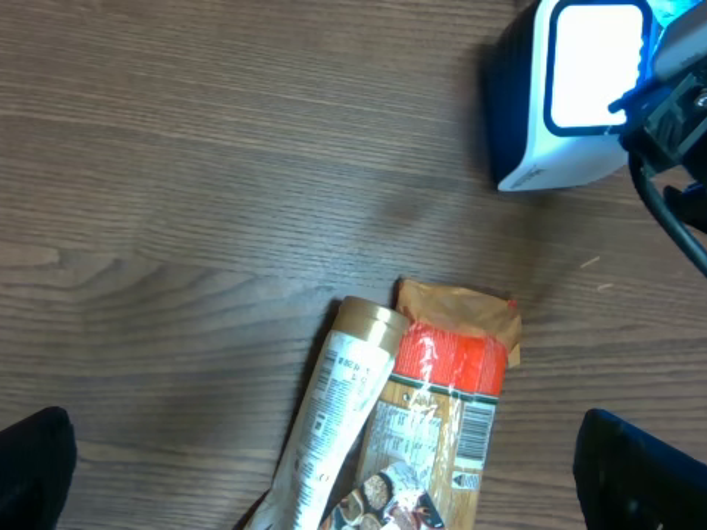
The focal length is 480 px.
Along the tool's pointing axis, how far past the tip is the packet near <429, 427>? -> 166 millimetres
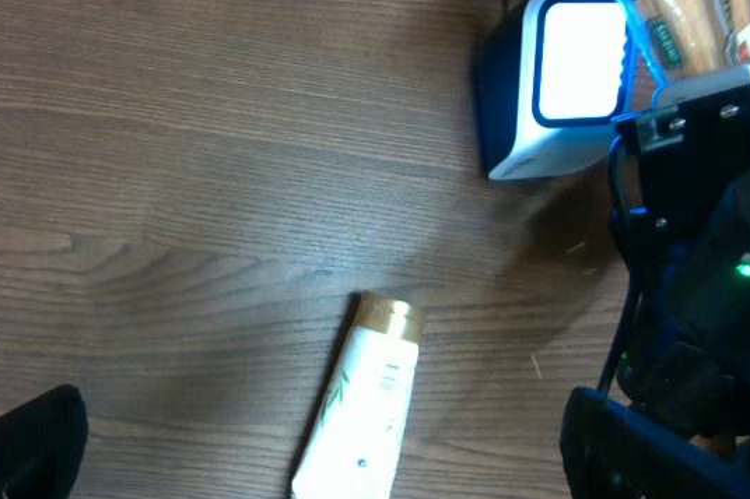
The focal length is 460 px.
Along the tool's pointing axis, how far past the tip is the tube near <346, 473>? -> 134 millimetres
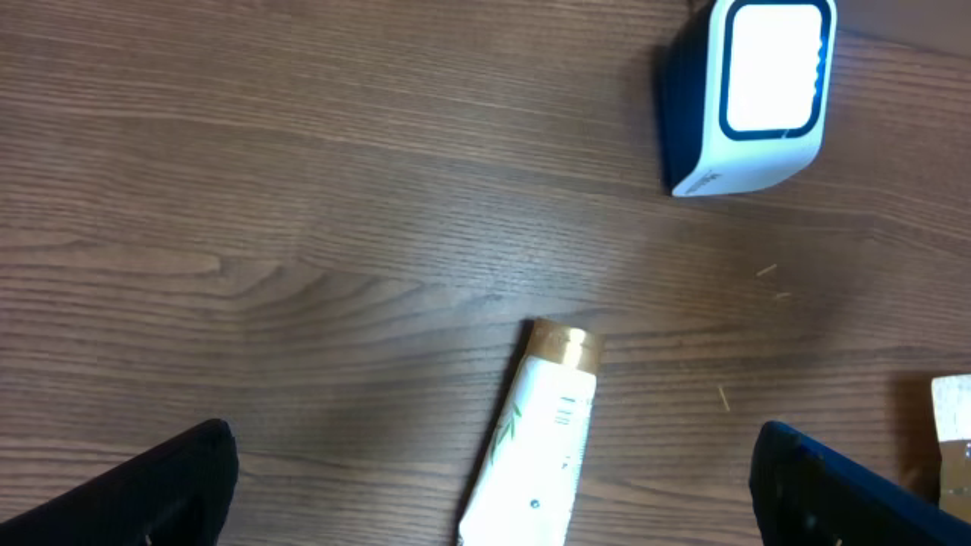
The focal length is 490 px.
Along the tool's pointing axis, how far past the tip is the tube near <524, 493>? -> 140 millimetres
